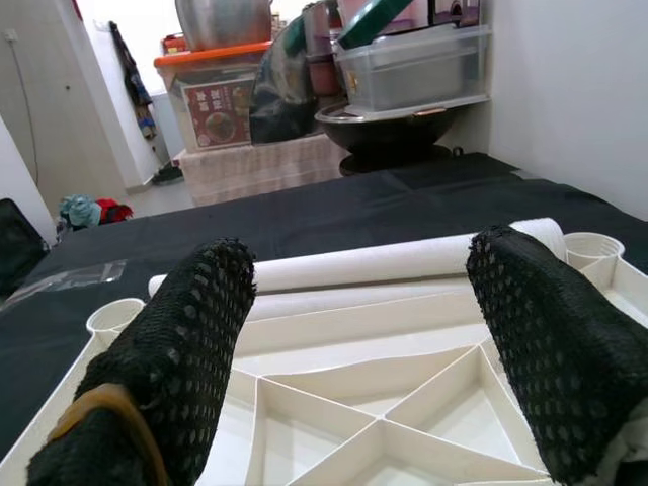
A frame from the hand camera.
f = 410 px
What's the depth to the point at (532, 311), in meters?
0.073 meters

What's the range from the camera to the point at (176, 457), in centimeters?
6.3 centimeters

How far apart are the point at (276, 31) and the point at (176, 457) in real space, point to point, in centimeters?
122.1 centimeters

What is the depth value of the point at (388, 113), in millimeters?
799 millimeters

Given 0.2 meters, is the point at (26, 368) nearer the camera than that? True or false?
false

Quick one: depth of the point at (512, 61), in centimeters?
69.6 centimeters

